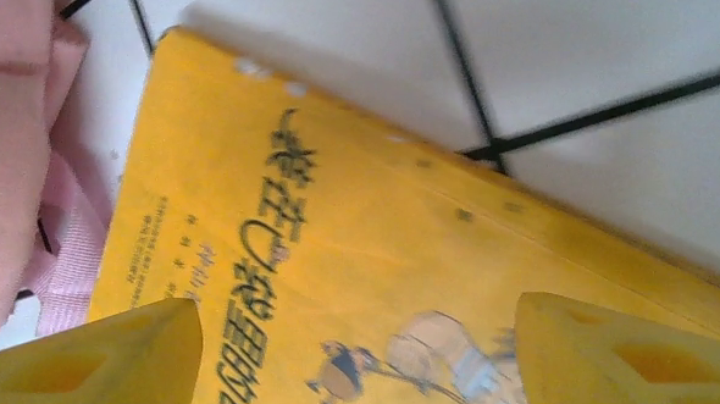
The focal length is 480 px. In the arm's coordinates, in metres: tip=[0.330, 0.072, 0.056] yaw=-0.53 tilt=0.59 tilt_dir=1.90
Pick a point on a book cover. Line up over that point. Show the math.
Book cover: pixel (320, 249)
Where the gripper would land: (413, 268)
Gap right in the image ≈ -0.027 m
Gap up in the image ≈ 0.003 m
Image right, in the arm's axes = (cos(yaw), sin(yaw)) = (cos(-0.53), sin(-0.53)) = (0.863, -0.506)
Image up, in the arm's axes = (-sin(yaw), cos(yaw)) = (0.506, 0.863)
Move = gap right * image right + gap up * image up = -0.027 * (0.863, -0.506) + 0.003 * (0.506, 0.863) = (-0.022, 0.016) m
Goal = tip + move = (0.330, 0.072) + (-0.022, 0.016) = (0.308, 0.088) m
Distance to move = sqrt((-0.022)^2 + 0.016^2) = 0.027 m
Already lined up (within 0.02 m)? 0.027 >= 0.02, so no
